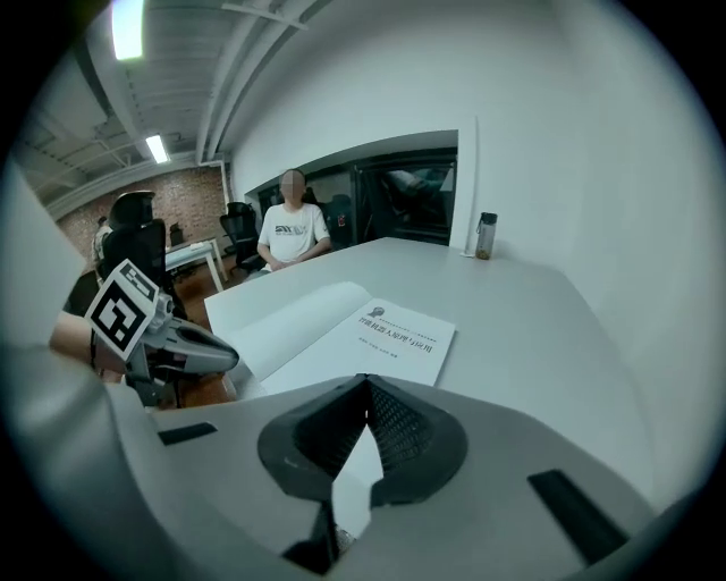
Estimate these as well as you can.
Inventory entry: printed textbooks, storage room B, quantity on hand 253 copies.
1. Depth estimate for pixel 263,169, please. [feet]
6ft.
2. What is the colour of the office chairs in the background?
The office chairs in the background are black.
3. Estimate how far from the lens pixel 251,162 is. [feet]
6ft.
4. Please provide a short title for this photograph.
Wrist View of an Office Table
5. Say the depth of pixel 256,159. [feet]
6ft.
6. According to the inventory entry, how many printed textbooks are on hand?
253 copies
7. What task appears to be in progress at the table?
Handling an open book with grippers
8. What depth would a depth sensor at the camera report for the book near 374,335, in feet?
1ft.
